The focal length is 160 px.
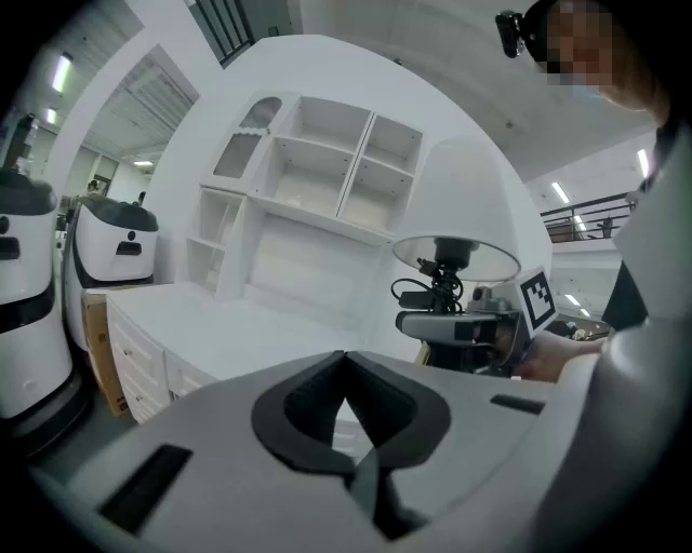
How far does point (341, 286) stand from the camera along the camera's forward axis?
0.898 m

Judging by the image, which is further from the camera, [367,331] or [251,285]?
[251,285]

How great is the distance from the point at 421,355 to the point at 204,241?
919mm

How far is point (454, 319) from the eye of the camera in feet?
0.486

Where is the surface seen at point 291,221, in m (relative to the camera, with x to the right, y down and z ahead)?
(-0.315, -0.306, 0.870)

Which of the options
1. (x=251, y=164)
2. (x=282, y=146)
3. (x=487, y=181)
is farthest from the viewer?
(x=282, y=146)

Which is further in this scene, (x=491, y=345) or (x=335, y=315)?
(x=335, y=315)

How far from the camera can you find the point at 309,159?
738 mm

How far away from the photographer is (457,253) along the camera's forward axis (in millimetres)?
180

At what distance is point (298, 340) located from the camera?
612mm

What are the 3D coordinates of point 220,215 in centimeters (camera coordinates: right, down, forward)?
(-73.0, -34.8, 76.7)

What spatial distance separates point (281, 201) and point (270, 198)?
50 mm

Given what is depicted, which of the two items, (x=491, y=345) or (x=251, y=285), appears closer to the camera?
(x=491, y=345)

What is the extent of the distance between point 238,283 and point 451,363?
3.027ft

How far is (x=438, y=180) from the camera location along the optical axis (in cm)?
15.7

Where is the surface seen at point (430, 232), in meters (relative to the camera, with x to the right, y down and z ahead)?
(0.081, -0.042, 0.146)

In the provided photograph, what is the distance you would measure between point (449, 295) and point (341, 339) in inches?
24.97

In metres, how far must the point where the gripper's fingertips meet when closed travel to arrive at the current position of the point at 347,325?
0.816

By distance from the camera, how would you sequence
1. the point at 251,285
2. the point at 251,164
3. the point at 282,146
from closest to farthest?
the point at 251,164, the point at 282,146, the point at 251,285

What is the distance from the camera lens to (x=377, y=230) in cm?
65.1

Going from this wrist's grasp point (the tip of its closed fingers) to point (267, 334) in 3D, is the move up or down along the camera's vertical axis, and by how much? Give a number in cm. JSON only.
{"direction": "down", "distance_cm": 17.3}

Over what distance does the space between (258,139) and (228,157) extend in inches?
6.58

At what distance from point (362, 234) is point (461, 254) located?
0.589 meters

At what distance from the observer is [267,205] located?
2.289 ft

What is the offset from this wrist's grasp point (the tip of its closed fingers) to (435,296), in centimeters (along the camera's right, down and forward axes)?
(10.3, -2.7, 8.1)

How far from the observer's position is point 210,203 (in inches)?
25.89

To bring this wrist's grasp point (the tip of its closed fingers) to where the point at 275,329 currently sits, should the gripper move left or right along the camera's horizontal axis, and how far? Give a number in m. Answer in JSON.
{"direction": "left", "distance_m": 0.307}
